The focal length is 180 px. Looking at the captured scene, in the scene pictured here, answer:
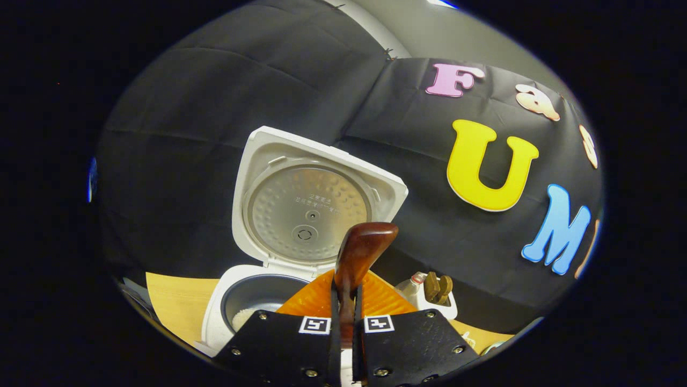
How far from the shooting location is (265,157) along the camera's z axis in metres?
0.20

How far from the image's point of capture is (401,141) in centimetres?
65.7

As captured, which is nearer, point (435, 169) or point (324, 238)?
point (324, 238)

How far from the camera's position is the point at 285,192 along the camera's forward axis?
0.23 metres

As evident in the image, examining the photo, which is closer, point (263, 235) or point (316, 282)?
point (316, 282)

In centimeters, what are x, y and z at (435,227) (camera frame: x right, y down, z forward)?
(32.0, 12.0, 54.1)

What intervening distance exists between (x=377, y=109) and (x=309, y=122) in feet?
1.14

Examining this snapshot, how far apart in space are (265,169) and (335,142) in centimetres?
70.6

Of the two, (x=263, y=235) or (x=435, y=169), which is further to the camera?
(x=435, y=169)

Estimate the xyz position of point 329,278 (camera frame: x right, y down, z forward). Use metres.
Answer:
(-0.012, 0.071, 0.120)

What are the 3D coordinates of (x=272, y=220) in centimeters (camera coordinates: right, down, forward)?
(-10.6, 3.9, 24.0)

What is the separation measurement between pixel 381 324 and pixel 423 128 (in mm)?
736

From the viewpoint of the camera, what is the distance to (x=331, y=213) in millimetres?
250

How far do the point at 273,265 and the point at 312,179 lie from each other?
186 millimetres

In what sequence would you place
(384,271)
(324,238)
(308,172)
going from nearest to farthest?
(308,172) → (324,238) → (384,271)

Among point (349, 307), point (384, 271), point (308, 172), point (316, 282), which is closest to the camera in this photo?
point (349, 307)

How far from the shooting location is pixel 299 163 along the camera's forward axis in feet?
0.68

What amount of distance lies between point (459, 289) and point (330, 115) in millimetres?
1034

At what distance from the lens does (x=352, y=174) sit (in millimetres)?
226

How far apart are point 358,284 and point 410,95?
878 mm

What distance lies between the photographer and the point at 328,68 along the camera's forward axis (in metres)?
0.67

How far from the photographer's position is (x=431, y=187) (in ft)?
1.88

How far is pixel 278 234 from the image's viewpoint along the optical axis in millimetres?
251
